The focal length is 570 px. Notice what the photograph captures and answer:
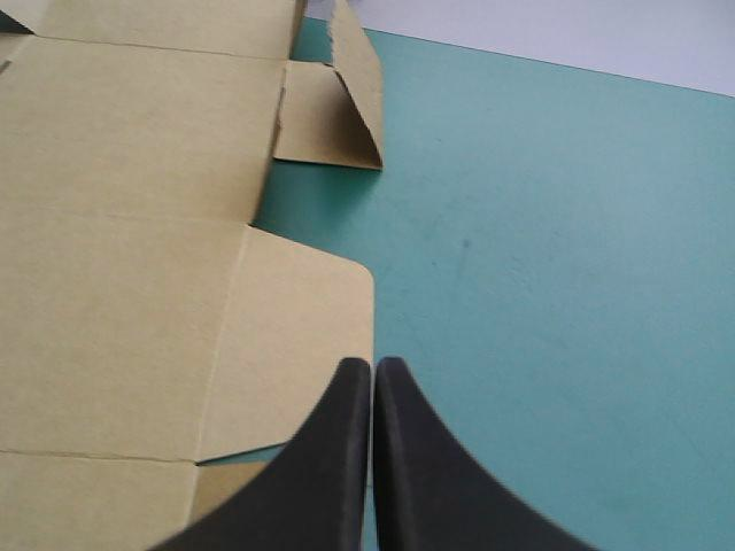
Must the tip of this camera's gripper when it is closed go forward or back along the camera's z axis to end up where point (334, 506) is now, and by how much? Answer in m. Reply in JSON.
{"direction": "back", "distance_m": 0.055}

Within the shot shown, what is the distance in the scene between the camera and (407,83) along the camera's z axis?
0.629m

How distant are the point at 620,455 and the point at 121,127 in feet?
1.577

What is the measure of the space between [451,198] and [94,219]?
0.290 m

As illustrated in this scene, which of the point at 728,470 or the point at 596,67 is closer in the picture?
the point at 728,470

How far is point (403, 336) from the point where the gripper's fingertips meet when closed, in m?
0.267

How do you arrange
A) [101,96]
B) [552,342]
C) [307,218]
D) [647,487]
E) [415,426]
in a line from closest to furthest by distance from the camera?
1. [415,426]
2. [647,487]
3. [552,342]
4. [307,218]
5. [101,96]

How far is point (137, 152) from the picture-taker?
0.503 meters

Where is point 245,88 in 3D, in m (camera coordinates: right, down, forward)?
(-0.126, -0.166, 0.591)

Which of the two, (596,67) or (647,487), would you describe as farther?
(596,67)

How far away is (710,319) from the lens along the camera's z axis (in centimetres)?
42.2

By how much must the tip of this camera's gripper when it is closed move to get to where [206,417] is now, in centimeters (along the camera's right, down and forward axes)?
(-9.5, 6.7, 21.2)

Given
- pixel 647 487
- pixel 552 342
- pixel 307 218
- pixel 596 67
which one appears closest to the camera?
pixel 647 487

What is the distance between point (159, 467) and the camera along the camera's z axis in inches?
12.29

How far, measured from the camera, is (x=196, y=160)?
502 mm

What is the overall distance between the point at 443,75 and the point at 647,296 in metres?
0.342

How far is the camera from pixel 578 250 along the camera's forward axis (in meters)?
0.461

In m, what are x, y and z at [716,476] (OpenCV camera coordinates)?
(0.205, 0.134, 0.335)

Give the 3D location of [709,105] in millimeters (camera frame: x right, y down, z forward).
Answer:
(388, -163, 648)

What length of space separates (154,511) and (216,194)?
0.252 metres

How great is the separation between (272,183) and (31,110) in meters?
0.246

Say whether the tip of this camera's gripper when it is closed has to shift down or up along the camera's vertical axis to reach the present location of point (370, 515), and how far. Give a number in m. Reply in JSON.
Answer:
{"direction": "down", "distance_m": 0.109}

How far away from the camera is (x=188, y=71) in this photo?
606 millimetres

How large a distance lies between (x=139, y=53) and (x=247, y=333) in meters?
0.402

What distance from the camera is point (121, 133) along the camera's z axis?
20.43 inches

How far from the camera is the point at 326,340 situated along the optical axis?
0.378m

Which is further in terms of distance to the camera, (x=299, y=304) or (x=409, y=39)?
(x=409, y=39)
